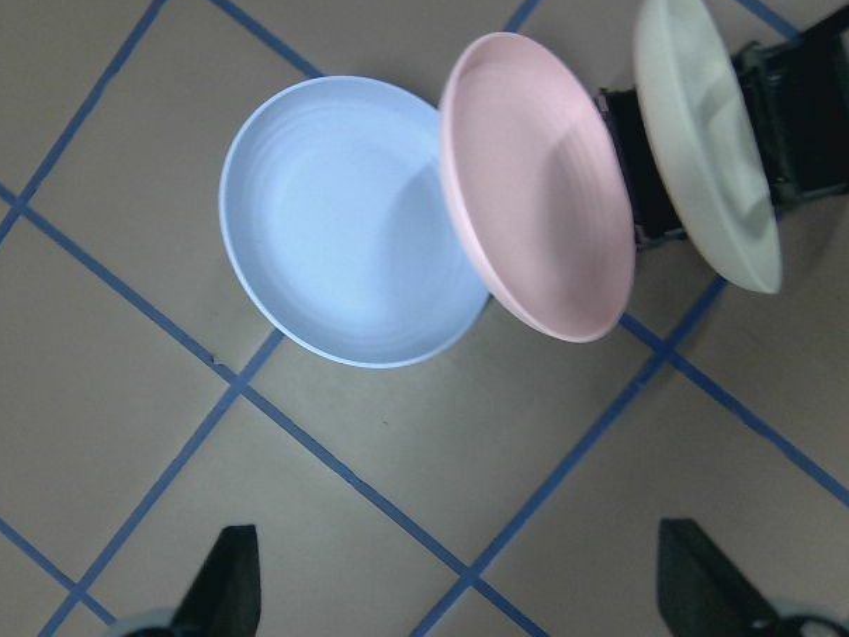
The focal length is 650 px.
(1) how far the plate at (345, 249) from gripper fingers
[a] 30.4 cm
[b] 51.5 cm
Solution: a
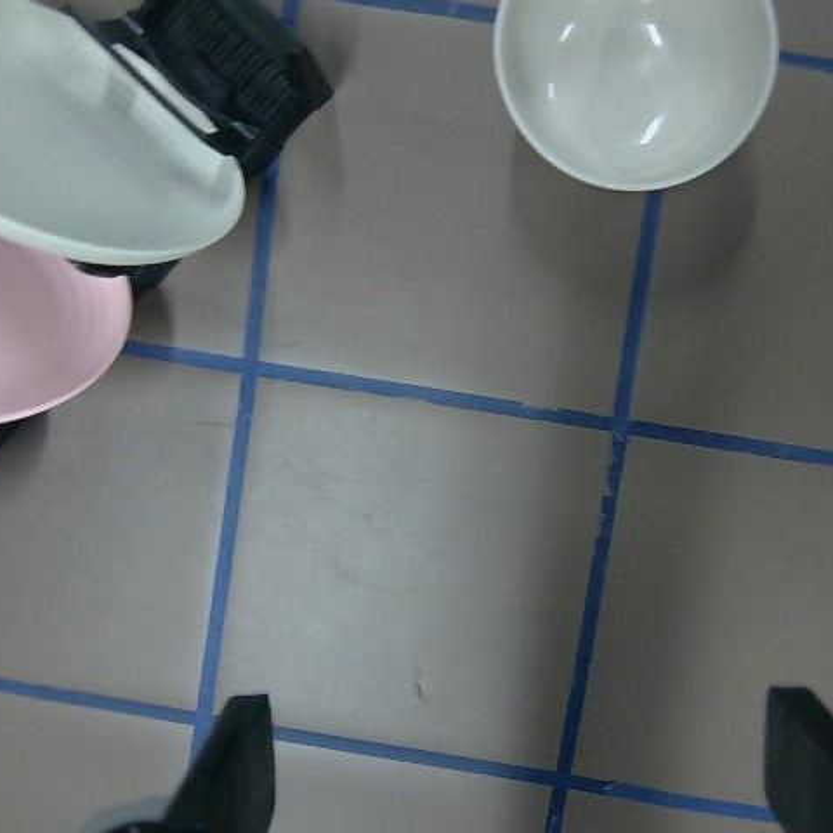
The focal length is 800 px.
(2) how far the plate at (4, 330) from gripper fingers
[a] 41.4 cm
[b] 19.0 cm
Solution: a
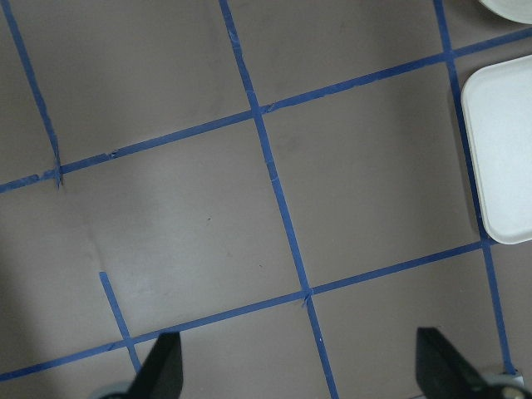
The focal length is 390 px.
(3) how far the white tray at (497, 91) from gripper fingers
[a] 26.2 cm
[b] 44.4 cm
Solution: b
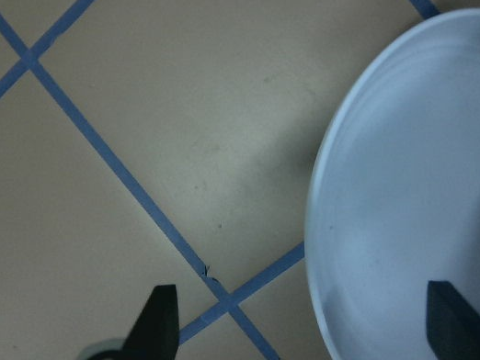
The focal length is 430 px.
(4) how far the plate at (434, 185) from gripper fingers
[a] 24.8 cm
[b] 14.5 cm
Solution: b
